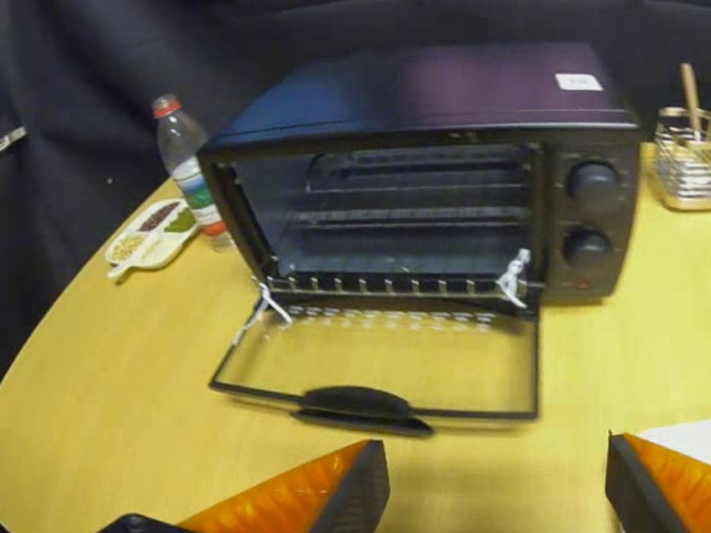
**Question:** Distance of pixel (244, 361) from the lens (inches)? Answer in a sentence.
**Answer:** In camera coordinates, pixel (244, 361) has a depth of 17.7 inches.

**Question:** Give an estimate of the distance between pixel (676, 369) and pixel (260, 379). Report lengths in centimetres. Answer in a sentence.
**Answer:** The distance of pixel (676, 369) from pixel (260, 379) is about 37.0 centimetres.

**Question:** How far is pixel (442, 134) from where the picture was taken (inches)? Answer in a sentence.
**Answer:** Pixel (442, 134) appears at a camera distance of 11.2 inches.

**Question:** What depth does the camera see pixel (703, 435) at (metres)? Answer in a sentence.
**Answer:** Looking through the camera, pixel (703, 435) is about 0.237 metres away.

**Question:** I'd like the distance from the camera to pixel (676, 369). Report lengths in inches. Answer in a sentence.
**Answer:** The z-distance from the camera to pixel (676, 369) is 11.5 inches.

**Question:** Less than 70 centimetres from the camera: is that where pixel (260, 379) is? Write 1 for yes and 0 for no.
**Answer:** 1

